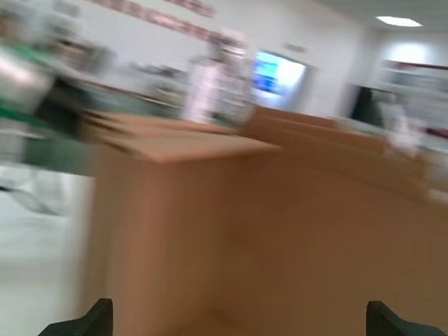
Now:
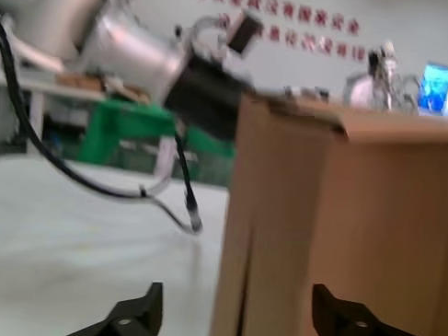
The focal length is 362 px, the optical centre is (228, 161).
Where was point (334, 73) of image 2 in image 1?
[191, 51]
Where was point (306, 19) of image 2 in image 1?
[166, 0]
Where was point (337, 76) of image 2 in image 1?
[193, 54]
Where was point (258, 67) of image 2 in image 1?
[118, 40]
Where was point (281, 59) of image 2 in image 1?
[139, 34]
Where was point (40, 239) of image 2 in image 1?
out of view
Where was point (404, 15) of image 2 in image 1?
[254, 6]
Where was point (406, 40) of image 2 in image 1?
[255, 29]
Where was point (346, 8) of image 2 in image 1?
out of view
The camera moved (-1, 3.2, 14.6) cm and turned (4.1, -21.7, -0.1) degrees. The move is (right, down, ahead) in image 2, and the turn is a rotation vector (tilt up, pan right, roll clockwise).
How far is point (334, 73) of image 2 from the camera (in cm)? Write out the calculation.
Same point in image 1: (191, 51)
Lens distortion: small
Without the rotation = (191, 51) rotated by (-4.1, 21.7, 0.1) degrees = (330, 76)
Parallax in x = 330 - 334 = -4 px, too small to triangulate
Estimated depth: about 468.0 cm
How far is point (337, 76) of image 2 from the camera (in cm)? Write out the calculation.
Same point in image 1: (193, 54)
Lens distortion: small
Without the rotation = (193, 54) rotated by (-4.1, 21.7, 0.1) degrees = (333, 79)
Parallax in x = 333 - 337 = -4 px, too small to triangulate
Estimated depth: about 469.2 cm
